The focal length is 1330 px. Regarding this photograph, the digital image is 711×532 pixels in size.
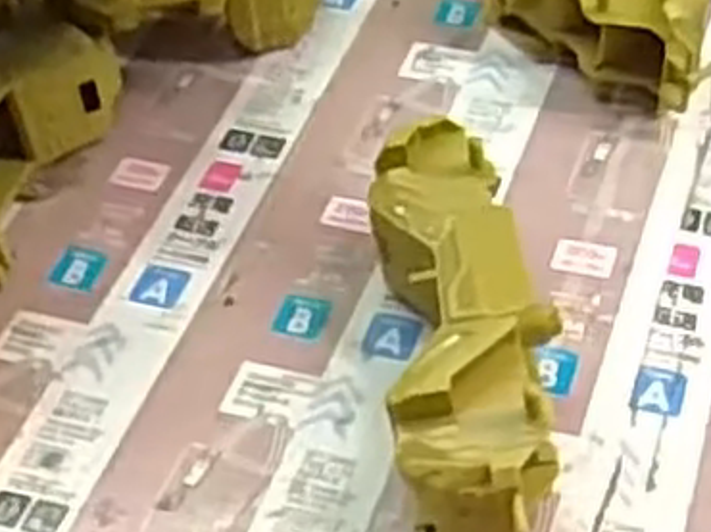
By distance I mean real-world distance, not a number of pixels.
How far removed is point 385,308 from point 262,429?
0.225ft

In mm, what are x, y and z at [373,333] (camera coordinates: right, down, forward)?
(7, 25, 495)

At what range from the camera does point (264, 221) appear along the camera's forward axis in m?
0.542

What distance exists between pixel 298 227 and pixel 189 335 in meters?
0.065

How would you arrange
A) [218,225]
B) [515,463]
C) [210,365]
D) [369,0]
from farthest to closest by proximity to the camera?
[369,0] → [218,225] → [210,365] → [515,463]

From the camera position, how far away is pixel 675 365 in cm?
47.0

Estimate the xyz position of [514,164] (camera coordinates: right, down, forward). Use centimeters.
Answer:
(6.5, -4.2, 54.7)

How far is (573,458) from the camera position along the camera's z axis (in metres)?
0.446

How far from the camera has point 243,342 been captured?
1.635 ft

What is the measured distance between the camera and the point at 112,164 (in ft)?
1.884

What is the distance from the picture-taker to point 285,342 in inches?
19.55

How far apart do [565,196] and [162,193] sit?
0.166m

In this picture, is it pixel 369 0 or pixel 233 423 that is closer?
pixel 233 423

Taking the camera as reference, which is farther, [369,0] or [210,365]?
[369,0]

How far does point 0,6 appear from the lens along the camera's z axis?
57.1cm

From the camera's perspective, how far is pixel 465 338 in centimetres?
41.6

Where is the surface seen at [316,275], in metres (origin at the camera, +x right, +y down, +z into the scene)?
(-0.015, 0.004, 0.517)

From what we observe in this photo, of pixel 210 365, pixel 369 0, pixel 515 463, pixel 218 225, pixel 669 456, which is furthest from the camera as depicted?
pixel 369 0

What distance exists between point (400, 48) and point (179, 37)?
0.110 meters

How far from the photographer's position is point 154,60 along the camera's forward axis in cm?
63.8

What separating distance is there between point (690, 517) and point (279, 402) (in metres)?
0.149

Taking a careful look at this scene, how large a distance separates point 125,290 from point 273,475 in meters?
0.110

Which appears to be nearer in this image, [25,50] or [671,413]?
[671,413]
